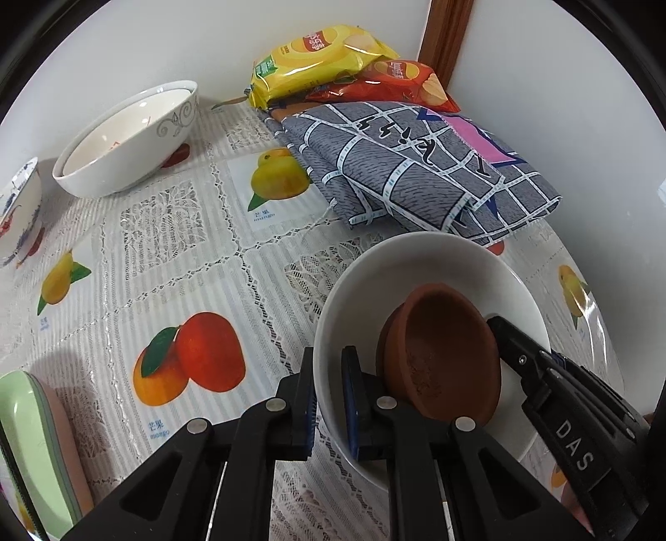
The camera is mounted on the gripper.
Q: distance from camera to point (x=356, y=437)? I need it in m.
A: 0.068 m.
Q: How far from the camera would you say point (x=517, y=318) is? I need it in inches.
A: 4.5 in.
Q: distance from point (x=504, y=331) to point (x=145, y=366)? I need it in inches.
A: 8.6 in.
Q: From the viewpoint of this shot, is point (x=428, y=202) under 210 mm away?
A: Yes.
